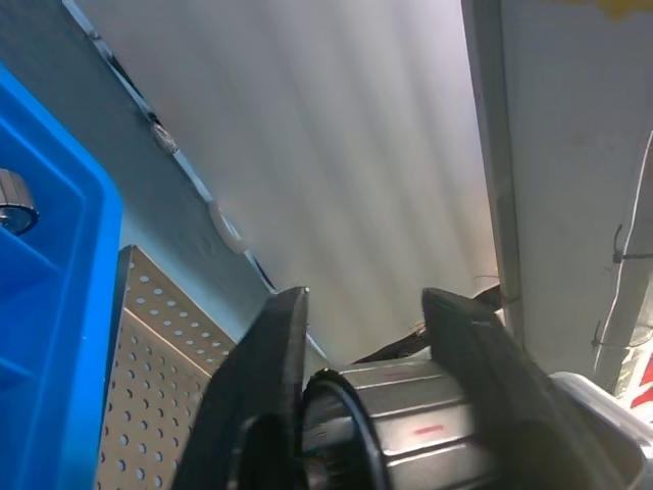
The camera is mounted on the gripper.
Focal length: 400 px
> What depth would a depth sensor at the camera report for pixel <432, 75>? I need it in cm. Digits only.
59.2
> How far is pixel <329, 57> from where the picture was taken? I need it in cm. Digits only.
54.4
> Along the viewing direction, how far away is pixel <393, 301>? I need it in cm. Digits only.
86.2
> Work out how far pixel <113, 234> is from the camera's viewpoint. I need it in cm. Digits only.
21.3
